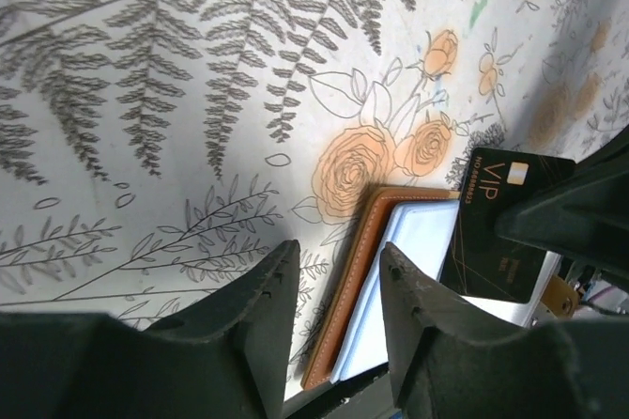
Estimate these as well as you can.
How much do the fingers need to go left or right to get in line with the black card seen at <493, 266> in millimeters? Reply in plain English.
Centering the tool tip on the black card seen at <493, 266> calls for a sideways translation of 85 mm to the right.

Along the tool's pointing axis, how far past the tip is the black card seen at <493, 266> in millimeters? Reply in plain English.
The approach-axis offset between the TCP and the black card seen at <493, 266> is 31 mm.

